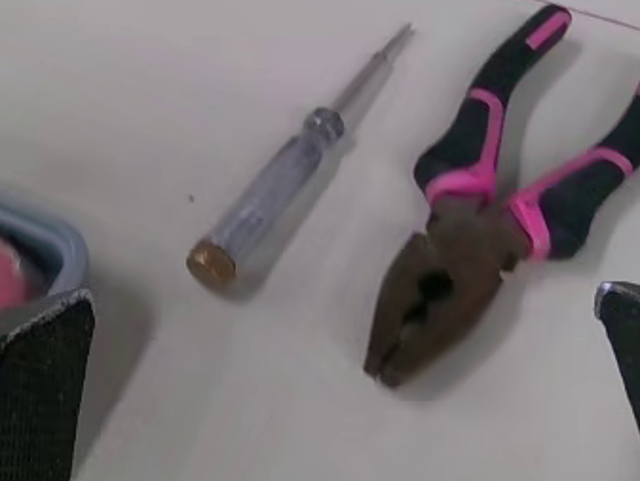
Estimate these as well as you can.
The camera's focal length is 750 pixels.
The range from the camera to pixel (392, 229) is 0.216 m.
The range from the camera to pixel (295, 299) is 0.198 m.
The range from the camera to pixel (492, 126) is 0.220 m.
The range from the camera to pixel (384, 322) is 0.182 m.
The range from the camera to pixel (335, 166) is 0.229 m.
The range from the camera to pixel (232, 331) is 0.190 m.
